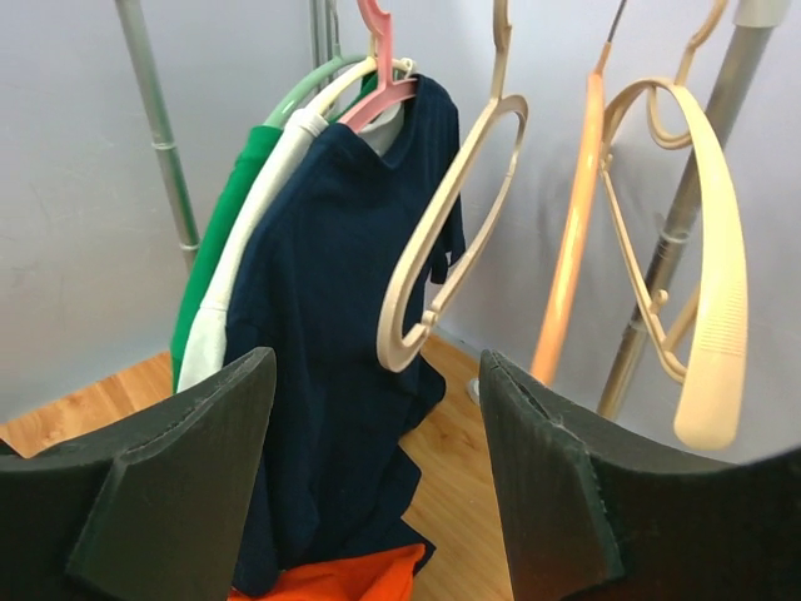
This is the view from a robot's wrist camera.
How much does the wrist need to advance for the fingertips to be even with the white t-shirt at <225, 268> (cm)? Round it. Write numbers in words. ten centimetres
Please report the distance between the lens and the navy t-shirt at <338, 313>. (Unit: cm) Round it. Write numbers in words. thirty-five centimetres
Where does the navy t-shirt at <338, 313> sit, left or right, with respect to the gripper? left
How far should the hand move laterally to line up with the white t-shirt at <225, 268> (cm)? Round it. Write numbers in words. left: nine centimetres
